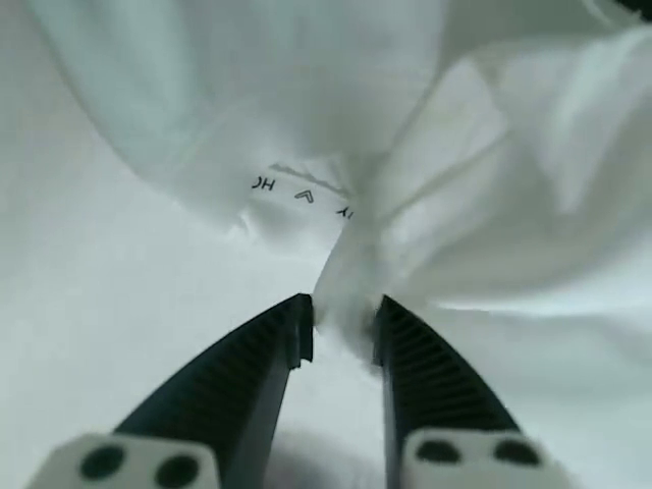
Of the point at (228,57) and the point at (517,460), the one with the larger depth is the point at (228,57).
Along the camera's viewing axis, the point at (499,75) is 11.1 centimeters out.
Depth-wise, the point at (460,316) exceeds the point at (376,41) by 3.6 centimeters.
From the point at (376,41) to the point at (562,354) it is 11.4 centimeters.
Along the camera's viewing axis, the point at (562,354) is 15.1 centimeters out.
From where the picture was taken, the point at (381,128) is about 12.3 centimeters away.
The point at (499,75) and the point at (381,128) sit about 3.1 centimeters from each other.
